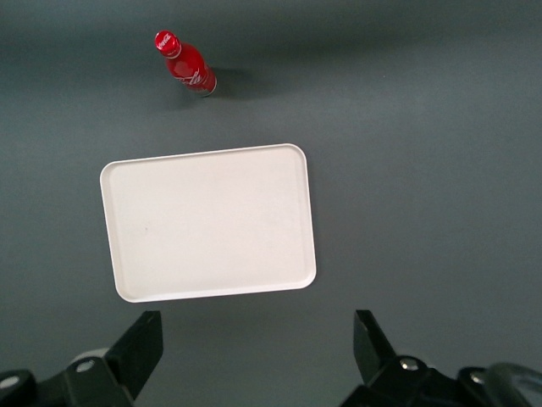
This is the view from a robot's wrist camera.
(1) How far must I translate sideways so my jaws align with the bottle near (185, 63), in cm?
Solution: I'd say 11.6 centimeters left.
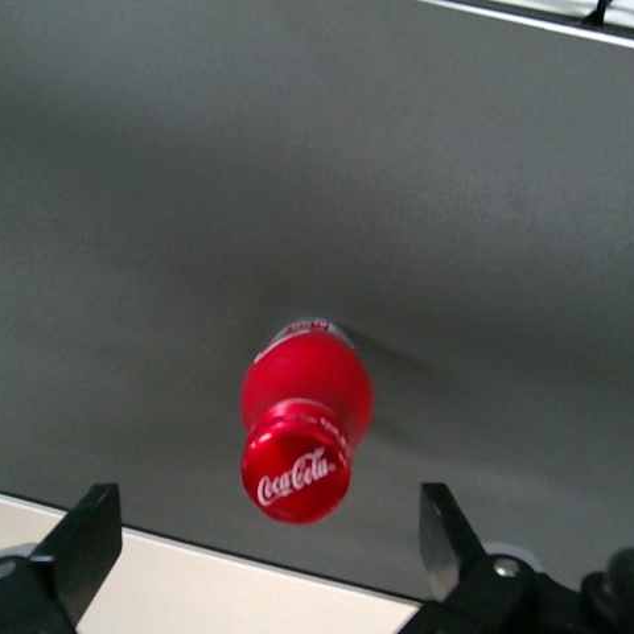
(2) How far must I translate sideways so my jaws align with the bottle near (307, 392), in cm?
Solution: I'd say 1.3 centimeters right.
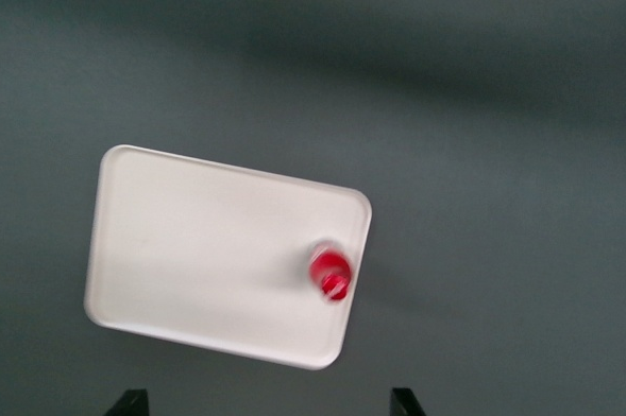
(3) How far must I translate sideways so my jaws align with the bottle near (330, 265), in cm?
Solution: I'd say 5.2 centimeters right.
